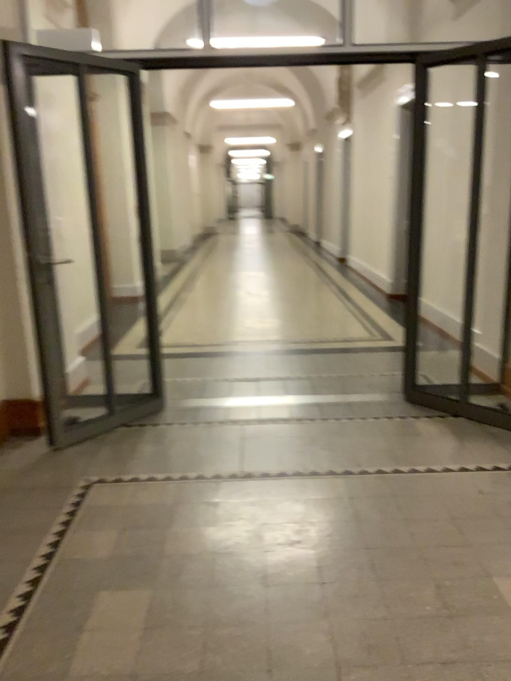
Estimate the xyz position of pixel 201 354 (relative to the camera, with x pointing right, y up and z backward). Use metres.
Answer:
(-0.45, -0.12, -4.95)

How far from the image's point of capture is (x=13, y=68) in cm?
339

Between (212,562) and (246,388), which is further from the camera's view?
(246,388)

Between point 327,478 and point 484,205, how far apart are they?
7.83 ft

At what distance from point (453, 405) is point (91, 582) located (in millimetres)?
2429

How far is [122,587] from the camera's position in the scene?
7.08ft

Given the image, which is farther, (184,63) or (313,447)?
(184,63)

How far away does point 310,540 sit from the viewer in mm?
2416

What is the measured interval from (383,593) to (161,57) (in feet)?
10.1

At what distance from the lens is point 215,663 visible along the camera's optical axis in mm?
1799

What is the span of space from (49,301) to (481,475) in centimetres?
235

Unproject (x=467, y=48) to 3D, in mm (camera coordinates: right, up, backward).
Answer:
(1116, 1531, -3147)

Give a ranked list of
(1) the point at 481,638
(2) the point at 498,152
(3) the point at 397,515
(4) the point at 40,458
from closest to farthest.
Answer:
(1) the point at 481,638
(3) the point at 397,515
(4) the point at 40,458
(2) the point at 498,152

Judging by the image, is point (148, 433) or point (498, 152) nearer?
point (148, 433)

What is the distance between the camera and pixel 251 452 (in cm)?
321

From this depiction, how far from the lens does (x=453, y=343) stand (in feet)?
16.3

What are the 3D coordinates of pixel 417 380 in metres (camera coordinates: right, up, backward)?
(1.13, -0.28, -4.20)

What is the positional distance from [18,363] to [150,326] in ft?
2.66

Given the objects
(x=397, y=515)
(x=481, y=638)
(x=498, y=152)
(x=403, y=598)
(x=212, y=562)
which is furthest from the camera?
(x=498, y=152)

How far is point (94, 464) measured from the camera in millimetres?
3137

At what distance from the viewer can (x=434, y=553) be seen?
229 centimetres

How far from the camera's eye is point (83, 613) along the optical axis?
203 cm

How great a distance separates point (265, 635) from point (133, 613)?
458mm
